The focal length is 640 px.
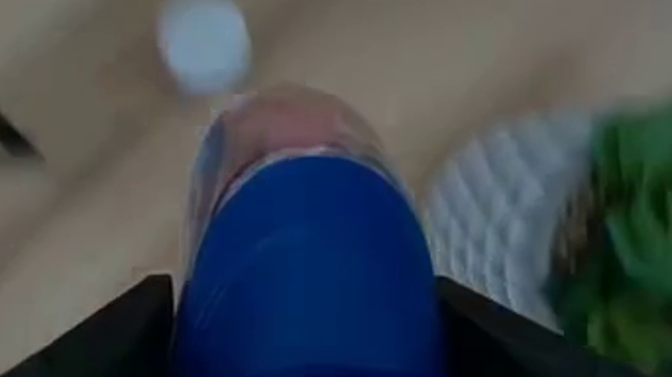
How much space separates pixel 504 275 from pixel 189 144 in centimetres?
17.5

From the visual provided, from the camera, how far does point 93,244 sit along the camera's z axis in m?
0.333

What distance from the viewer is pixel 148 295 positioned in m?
0.094

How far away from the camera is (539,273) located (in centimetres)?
26.4

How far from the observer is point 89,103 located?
330mm

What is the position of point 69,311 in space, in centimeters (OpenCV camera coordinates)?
(-14.6, 6.7, 33.1)

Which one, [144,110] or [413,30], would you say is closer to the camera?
[144,110]

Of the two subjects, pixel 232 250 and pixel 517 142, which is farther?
pixel 517 142

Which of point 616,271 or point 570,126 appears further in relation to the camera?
point 570,126

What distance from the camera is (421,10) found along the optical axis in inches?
14.92

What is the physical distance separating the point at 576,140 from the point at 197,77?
16.2 centimetres

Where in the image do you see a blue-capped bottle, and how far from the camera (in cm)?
[299,332], 8.3 cm

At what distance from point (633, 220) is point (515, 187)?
0.190ft

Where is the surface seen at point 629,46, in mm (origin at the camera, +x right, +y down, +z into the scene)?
(176, -87, 417)

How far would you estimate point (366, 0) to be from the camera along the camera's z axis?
0.370 m

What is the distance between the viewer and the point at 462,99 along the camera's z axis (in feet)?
1.275

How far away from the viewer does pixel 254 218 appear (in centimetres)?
9.4

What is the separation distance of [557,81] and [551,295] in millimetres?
184
